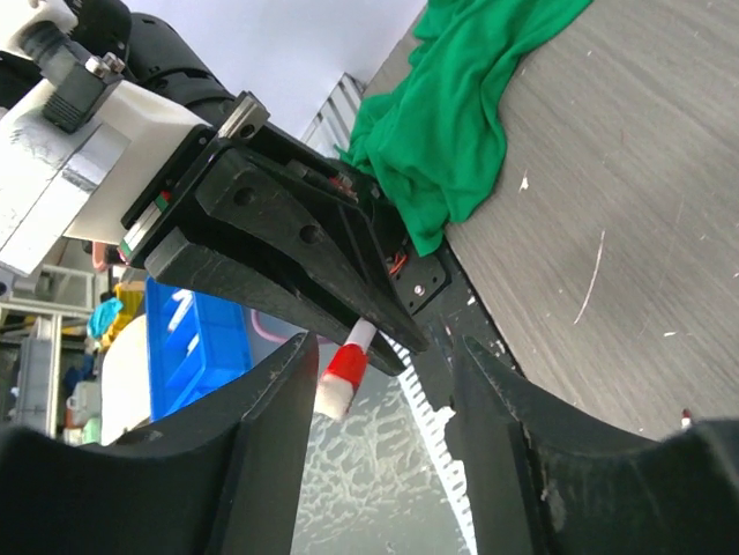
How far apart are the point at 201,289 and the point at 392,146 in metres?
0.352

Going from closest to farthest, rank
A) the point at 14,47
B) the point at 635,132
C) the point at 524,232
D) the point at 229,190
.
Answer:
the point at 14,47
the point at 229,190
the point at 635,132
the point at 524,232

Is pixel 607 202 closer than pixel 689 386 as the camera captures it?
No

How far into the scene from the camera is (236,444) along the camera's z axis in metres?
0.073

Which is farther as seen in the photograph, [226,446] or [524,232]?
[524,232]

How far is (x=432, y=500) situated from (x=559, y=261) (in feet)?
0.831

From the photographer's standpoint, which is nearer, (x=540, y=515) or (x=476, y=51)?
(x=540, y=515)

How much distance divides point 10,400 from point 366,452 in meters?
4.040

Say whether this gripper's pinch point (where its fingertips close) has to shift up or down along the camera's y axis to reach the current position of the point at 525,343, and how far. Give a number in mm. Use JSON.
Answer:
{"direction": "down", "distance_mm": 38}

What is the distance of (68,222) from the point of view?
0.446 ft

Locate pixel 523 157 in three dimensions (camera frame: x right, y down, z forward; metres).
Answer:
(0.148, -0.115, 0.474)

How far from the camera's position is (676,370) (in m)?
0.336

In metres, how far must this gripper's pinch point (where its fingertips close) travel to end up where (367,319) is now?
0.069

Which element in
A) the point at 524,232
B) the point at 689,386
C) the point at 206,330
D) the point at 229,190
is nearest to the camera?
the point at 229,190

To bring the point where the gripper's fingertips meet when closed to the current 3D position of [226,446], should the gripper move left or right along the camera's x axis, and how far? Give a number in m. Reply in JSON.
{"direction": "left", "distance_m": 0.024}

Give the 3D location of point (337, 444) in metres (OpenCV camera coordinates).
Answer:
(-0.037, 0.199, 0.594)

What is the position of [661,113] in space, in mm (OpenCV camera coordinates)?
(229, -128, 380)

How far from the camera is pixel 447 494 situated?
0.461 metres

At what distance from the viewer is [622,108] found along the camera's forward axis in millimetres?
405

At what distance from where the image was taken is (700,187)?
1.142ft

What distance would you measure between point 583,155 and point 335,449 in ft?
1.377

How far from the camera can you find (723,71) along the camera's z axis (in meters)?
0.351

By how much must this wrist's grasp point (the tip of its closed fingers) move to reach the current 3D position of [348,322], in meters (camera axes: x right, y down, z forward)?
(-0.013, 0.000, 0.072)

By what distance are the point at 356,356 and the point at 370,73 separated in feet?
2.229

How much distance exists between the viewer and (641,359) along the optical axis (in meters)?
0.355

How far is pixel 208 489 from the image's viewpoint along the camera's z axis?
0.199 ft

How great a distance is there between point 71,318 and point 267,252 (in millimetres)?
4694
